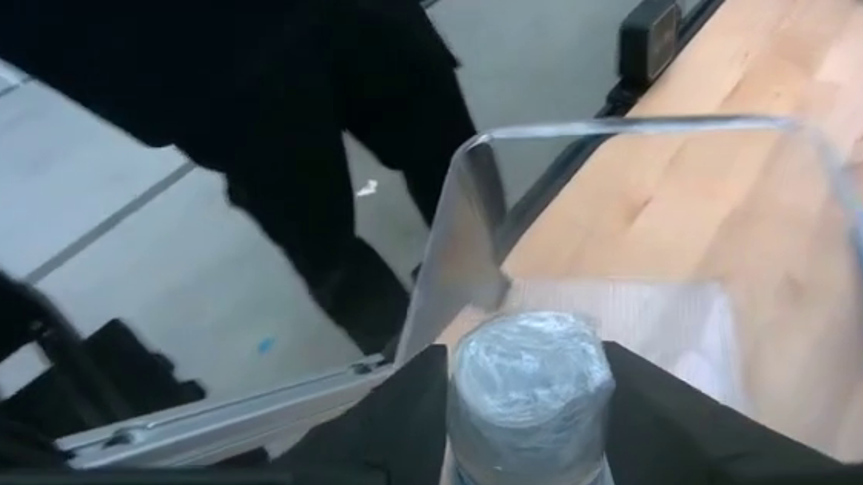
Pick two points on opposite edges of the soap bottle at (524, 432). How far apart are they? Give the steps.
Actual size ≈ 2.8 cm
Endpoints: (447, 432), (605, 432)
Apparent size = 605 - 447 = 158 px
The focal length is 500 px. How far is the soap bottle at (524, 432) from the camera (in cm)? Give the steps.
Depth = focal length * actual size / apparent size = 500 * 2.8 / 158 = 8.9 cm
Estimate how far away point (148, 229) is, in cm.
181.8
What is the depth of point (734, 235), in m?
0.30
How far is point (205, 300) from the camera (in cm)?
155.4
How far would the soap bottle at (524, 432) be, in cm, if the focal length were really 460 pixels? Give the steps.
Depth = focal length * actual size / apparent size = 460 * 2.8 / 158 = 8.2 cm
